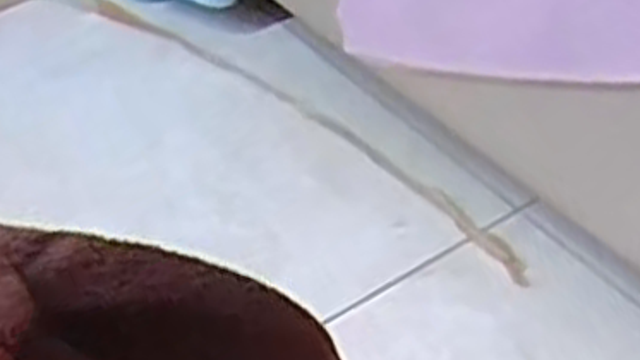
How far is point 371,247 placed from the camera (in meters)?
0.827

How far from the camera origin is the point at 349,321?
0.760 m

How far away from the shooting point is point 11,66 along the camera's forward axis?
930 millimetres

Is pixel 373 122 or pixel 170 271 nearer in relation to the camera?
pixel 170 271

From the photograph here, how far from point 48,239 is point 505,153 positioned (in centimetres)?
47.6

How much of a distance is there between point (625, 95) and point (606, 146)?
3.7 cm

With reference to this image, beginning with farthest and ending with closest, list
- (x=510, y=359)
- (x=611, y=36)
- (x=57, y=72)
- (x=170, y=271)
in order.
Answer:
(x=57, y=72) > (x=510, y=359) > (x=611, y=36) > (x=170, y=271)

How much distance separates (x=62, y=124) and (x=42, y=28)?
113mm

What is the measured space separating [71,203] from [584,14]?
14.89 inches

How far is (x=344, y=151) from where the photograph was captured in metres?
0.900

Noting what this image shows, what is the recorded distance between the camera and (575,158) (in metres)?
0.728

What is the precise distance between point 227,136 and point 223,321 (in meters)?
0.507

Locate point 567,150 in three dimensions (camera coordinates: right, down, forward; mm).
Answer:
(148, -18, 729)

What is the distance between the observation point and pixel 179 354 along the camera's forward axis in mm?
389

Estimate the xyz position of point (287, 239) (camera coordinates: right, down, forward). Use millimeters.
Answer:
(-23, 41, 828)

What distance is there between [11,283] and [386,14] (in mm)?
516

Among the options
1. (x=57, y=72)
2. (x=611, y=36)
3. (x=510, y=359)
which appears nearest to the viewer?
(x=611, y=36)

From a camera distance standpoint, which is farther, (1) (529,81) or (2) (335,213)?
(2) (335,213)

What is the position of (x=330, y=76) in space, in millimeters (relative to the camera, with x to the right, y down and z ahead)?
(8, -83, 955)

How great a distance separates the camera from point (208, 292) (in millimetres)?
389

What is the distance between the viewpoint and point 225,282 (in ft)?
1.288

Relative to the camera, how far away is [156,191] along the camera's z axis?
85.3cm
